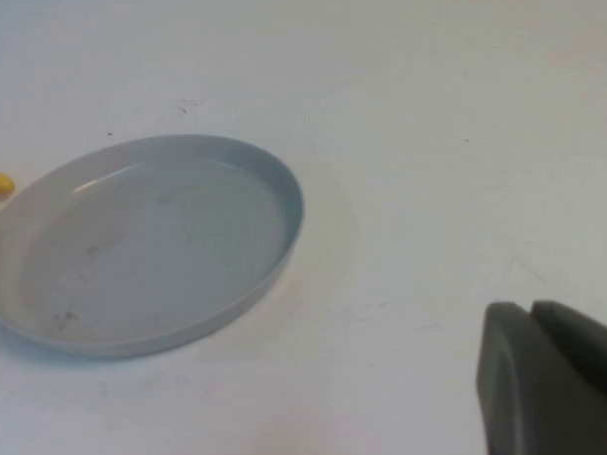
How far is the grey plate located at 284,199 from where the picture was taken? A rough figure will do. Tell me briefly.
Looks like 38 cm.
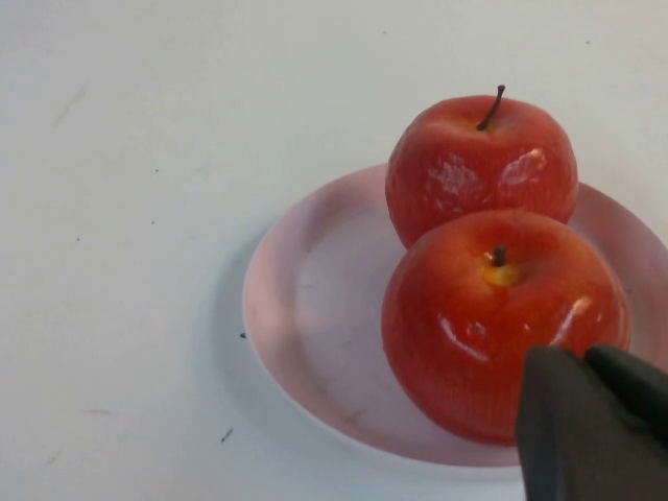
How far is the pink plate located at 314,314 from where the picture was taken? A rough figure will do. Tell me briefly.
Looks like 29 cm.
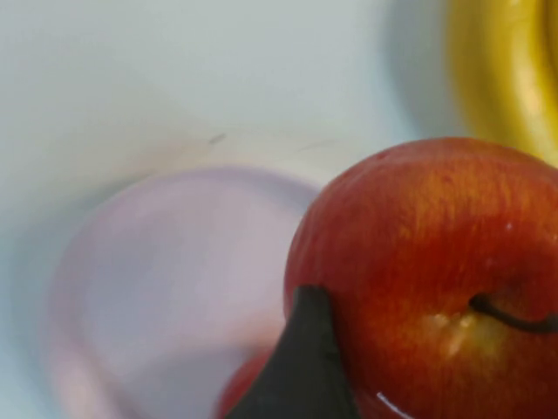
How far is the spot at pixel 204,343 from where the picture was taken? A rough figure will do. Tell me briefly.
Looks like 27 cm.
